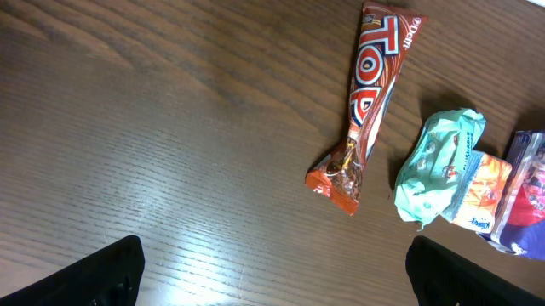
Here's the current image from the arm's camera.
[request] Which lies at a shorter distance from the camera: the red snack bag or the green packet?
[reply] the red snack bag
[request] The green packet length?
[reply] 10.8 centimeters
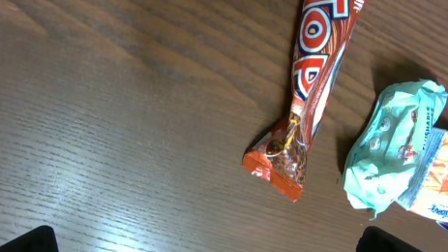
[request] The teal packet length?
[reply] 11.1 centimeters
